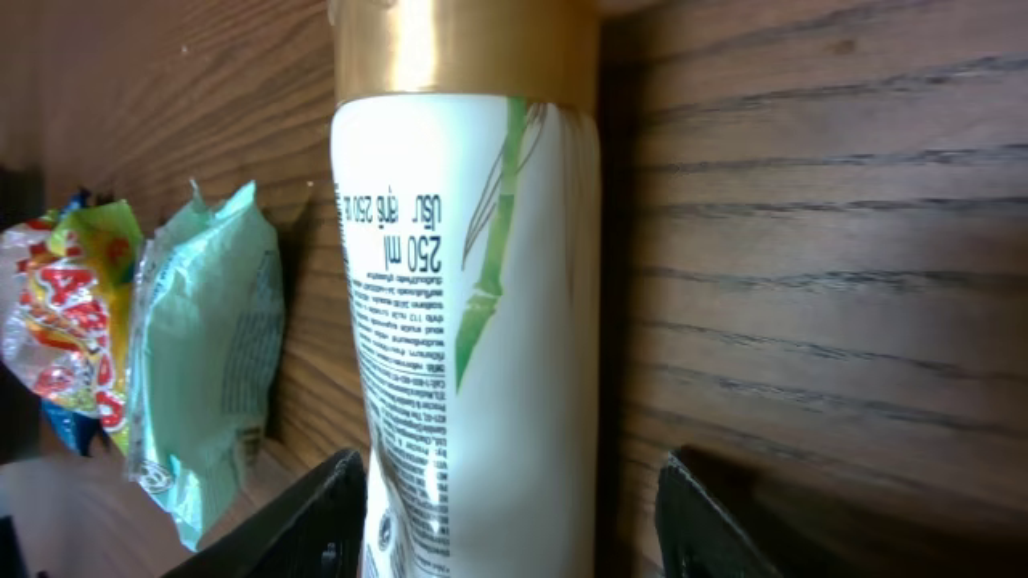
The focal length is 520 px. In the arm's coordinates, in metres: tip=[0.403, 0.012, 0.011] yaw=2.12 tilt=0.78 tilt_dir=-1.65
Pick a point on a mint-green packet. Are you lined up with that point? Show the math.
Mint-green packet: at (209, 307)
Going straight down, the gripper lands at: (508, 478)
Offset right in the picture ≈ -0.122 m
Offset up in the picture ≈ 0.028 m
Picture right, in the arm's axes = (cos(yaw), sin(yaw)) = (cos(2.12), sin(2.12)) = (-0.522, 0.853)
Picture up, in the arm's axes = (-sin(yaw), cos(yaw)) = (-0.853, -0.522)
Move = offset right * picture right + offset up * picture up = -0.122 * (-0.522, 0.853) + 0.028 * (-0.853, -0.522) = (0.040, -0.119) m
New position = tip + move = (0.403, 0.012) + (0.040, -0.119) = (0.443, -0.107) m
Length of the move = sqrt(0.040^2 + (-0.119)^2) = 0.126 m
Lined up (within 0.02 m)? 0.126 >= 0.02, so no
